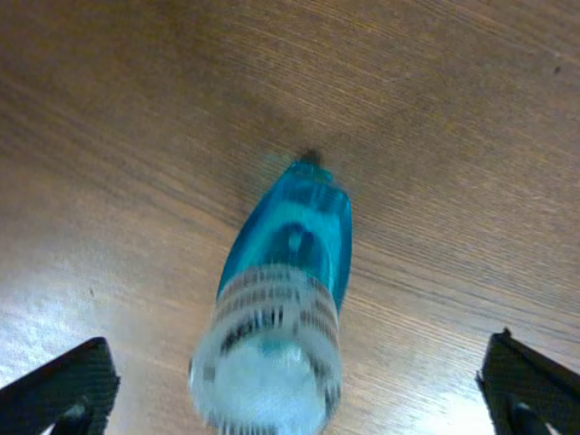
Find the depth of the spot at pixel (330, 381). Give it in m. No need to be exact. Somewhere near 0.08 m.
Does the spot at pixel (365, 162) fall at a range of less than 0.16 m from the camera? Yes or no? No
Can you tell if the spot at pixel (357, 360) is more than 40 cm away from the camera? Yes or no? No
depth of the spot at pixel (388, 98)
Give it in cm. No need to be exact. Close to 23 cm.
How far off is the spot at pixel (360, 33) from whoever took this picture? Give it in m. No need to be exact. About 0.23 m.
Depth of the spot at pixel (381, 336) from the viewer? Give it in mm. Around 259 mm.
